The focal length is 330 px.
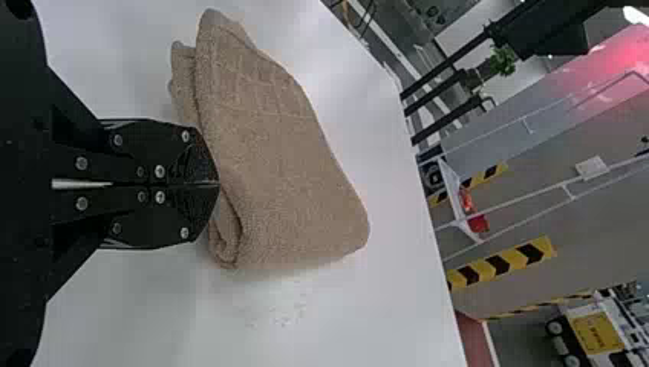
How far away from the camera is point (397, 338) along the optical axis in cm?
34.8

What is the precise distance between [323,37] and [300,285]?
0.523 m

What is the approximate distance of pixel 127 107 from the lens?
0.256 metres

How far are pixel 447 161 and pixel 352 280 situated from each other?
2397mm

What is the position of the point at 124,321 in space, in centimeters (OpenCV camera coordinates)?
(-11.3, 7.7, 18.2)

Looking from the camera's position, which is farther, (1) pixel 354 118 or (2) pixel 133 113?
(1) pixel 354 118

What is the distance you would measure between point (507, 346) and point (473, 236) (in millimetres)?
1784

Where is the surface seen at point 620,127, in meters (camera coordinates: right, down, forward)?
(1.637, -0.307, 1.852)

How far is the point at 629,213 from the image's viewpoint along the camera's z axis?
1629 mm

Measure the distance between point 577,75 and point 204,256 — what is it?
2764mm

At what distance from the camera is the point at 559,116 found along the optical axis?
2125 mm

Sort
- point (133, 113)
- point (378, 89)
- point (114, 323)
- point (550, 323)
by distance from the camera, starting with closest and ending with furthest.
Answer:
point (114, 323)
point (133, 113)
point (378, 89)
point (550, 323)

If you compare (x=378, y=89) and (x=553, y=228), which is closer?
(x=378, y=89)

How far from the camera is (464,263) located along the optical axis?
210.0cm

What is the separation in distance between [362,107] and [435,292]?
1.107 feet

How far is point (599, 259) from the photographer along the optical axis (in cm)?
187.2

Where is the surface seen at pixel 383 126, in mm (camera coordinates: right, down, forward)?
(104, -108, 644)

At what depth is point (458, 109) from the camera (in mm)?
2143

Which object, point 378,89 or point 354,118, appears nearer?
point 354,118

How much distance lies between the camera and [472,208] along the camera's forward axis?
201.8cm

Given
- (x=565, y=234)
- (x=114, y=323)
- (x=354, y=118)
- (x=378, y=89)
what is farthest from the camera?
(x=565, y=234)

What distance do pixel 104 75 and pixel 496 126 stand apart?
2639 millimetres

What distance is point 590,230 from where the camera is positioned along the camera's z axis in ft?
5.632
